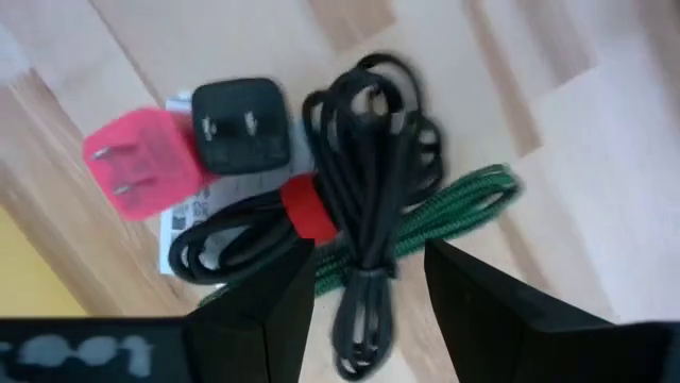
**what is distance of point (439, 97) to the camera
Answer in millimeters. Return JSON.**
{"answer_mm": 189}

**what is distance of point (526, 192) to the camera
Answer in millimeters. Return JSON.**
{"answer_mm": 204}

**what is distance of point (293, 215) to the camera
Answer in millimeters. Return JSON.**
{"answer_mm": 137}

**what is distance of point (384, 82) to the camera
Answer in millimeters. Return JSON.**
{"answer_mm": 117}

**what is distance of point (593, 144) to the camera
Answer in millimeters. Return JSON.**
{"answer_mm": 200}

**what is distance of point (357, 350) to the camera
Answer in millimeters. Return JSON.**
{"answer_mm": 144}

